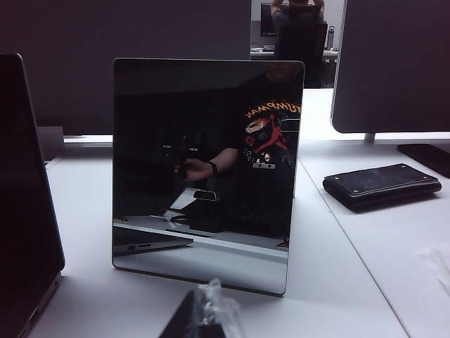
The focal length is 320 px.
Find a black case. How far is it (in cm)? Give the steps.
Location: (381, 184)
Edges: (332, 195), (437, 178)
Span in the image = √((437 - 332)² + (195 - 178)²) = 106 px
Actual span ≈ 17.8 cm
Depth = focal length × actual span / span in the image = 320 × 17.8 / 106 = 53.7 cm
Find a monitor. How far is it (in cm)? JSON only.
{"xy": [390, 63], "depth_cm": 69.6}
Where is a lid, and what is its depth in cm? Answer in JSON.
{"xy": [24, 177], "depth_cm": 29.2}
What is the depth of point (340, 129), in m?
0.761
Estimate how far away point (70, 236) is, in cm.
41.7
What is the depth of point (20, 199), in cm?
29.5
